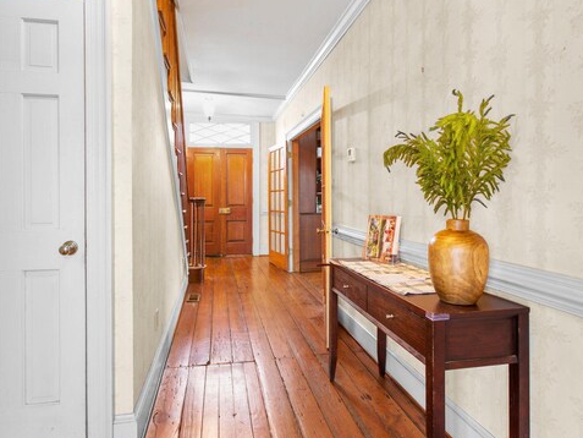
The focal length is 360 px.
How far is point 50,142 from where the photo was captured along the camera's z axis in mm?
1547

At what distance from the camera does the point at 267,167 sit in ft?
22.9

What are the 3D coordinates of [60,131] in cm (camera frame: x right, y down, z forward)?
(-100, -38, 155)

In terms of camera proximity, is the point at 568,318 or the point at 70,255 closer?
the point at 568,318

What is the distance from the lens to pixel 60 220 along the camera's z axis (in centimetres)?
157

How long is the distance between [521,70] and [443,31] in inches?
23.0

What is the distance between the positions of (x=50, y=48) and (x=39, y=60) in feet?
0.23

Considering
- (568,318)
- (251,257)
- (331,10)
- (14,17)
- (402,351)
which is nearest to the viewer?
(568,318)

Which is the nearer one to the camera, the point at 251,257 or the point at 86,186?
the point at 86,186

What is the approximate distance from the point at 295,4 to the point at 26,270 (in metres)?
2.61

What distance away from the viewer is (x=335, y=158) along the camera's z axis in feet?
11.1

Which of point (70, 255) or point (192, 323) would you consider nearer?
point (70, 255)

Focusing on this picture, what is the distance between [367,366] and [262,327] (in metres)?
1.03

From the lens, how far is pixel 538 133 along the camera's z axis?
4.24ft

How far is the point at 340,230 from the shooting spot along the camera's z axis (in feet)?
10.4

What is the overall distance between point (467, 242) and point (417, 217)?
77cm

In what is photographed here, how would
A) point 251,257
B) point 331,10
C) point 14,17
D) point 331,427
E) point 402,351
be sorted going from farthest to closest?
point 251,257
point 331,10
point 402,351
point 331,427
point 14,17

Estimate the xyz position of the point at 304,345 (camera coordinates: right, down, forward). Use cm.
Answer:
(10, 96, 281)

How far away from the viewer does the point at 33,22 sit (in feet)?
4.96

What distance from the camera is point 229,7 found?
2915 millimetres

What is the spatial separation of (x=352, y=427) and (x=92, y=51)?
6.97ft

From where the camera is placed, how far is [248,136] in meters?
6.98

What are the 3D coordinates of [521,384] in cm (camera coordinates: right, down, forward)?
(81, 58, 131)
